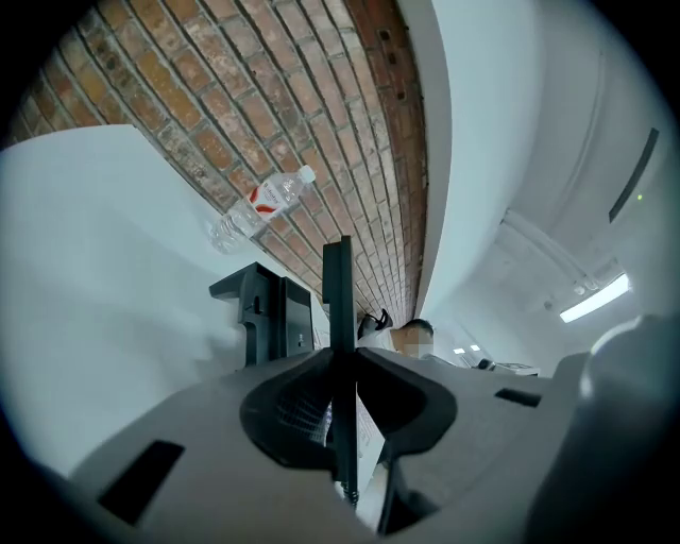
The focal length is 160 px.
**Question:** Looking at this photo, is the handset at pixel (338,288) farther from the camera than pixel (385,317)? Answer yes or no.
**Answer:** no

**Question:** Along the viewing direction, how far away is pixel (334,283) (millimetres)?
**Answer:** 110mm

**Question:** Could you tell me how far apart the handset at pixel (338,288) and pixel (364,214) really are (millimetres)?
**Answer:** 543mm

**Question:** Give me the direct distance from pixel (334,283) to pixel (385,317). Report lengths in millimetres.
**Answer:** 1119mm

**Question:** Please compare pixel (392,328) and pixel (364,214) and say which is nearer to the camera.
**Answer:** pixel (364,214)

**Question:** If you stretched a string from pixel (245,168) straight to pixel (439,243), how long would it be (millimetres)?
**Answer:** 895mm

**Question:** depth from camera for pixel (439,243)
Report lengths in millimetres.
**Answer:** 782mm

